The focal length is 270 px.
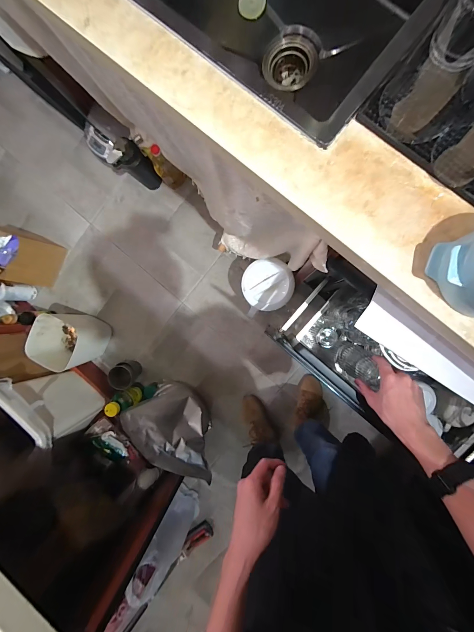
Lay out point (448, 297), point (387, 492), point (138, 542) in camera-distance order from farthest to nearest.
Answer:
1. point (138, 542)
2. point (387, 492)
3. point (448, 297)

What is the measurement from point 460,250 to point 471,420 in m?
0.500

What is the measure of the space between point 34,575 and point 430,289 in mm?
1235

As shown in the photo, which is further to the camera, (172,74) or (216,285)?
(216,285)

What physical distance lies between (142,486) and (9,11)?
135.9cm

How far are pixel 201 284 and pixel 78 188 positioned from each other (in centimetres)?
71.3

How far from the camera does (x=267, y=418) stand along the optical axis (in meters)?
1.124

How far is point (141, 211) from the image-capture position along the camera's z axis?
1.201 metres

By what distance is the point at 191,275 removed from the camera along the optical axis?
3.889ft

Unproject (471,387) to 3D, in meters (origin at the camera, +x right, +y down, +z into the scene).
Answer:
(0.355, 0.108, 0.406)

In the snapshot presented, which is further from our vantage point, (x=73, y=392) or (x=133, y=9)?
(x=73, y=392)

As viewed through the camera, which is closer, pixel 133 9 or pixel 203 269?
pixel 133 9

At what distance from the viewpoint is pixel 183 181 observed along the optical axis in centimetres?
111.4

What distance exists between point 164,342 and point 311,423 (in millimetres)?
669

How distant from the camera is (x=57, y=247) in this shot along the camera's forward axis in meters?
1.217

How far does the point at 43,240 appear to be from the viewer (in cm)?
113.7

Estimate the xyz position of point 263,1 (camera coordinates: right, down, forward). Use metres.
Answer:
(0.050, -0.581, 0.495)

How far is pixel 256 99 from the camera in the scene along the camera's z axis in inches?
12.80

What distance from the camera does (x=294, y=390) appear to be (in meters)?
1.111

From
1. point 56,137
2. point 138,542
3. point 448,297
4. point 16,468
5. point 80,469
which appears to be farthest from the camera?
point 56,137

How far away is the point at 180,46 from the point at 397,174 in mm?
306

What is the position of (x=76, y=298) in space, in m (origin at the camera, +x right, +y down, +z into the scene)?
(-0.740, -0.080, 1.239)

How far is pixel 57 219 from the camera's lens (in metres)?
1.240
